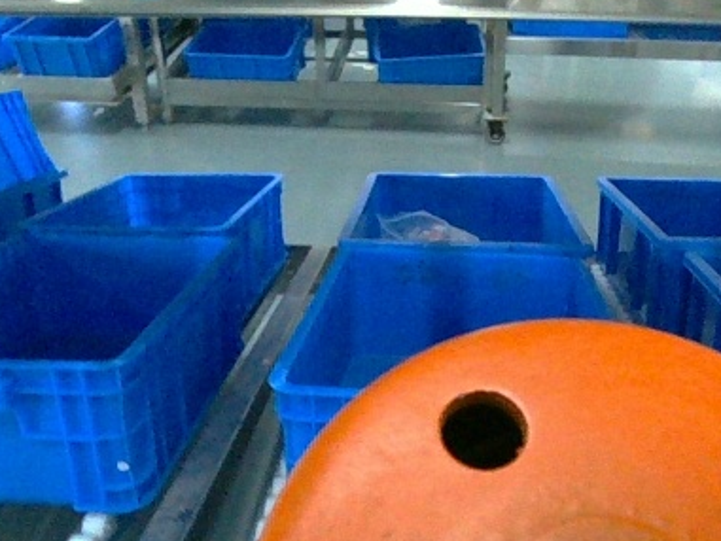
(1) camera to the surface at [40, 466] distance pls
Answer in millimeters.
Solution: It's roughly 716 millimeters from the lens.
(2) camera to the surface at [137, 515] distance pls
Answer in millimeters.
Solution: It's roughly 764 millimeters from the lens.
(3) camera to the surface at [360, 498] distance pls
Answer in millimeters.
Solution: It's roughly 77 millimeters from the lens.
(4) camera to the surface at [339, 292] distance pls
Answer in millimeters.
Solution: It's roughly 925 millimeters from the lens.
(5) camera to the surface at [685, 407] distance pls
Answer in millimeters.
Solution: It's roughly 80 millimeters from the lens.
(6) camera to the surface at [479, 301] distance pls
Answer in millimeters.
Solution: It's roughly 1007 millimeters from the lens.
